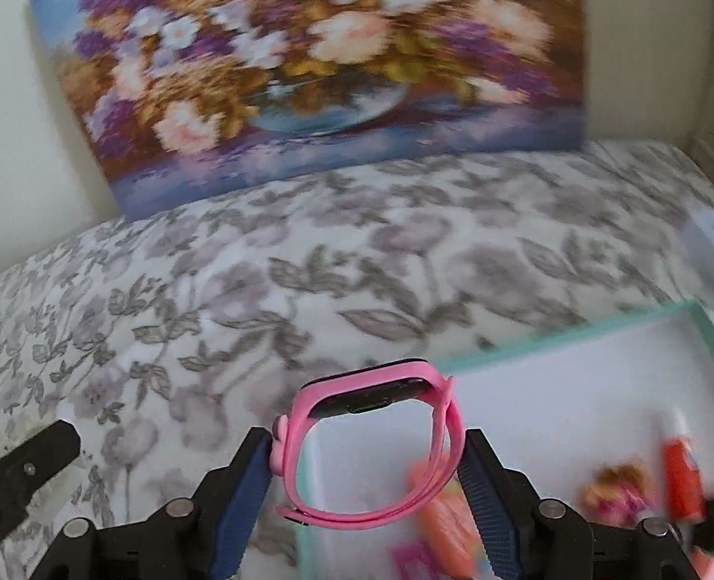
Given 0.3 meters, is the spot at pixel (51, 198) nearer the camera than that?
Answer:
no
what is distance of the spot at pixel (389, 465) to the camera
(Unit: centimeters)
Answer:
20.2
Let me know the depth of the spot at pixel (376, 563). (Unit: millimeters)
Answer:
167
